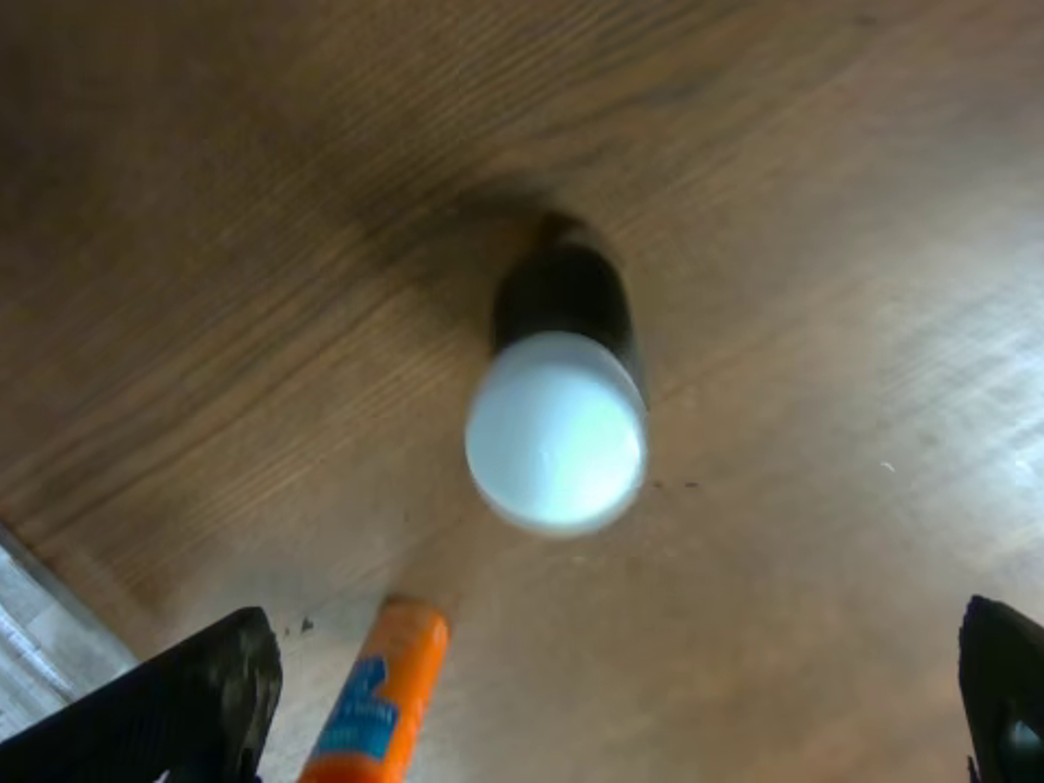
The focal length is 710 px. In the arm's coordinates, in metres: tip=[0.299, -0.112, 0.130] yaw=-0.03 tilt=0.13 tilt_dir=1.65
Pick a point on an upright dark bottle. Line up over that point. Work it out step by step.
Upright dark bottle: at (557, 425)
Spot straight below the gripper: (593, 548)
Error right in the image: about -0.006 m
Error up in the image: about 0.023 m
Image right, in the arm's axes = (cos(yaw), sin(yaw)) = (cos(-0.03), sin(-0.03)) = (1.000, -0.030)
Image up, in the arm's axes = (-sin(yaw), cos(yaw)) = (0.030, 1.000)
Move = error right * image right + error up * image up = -0.006 * (1.000, -0.030) + 0.023 * (0.030, 1.000) = (-0.005, 0.023) m
Goal = tip + move = (0.299, -0.112) + (-0.005, 0.023) = (0.294, -0.089) m
Length of the move = sqrt((-0.005)^2 + 0.023^2) = 0.024 m
Lined up to begin with (within 0.02 m)? 0.024 >= 0.02, so no
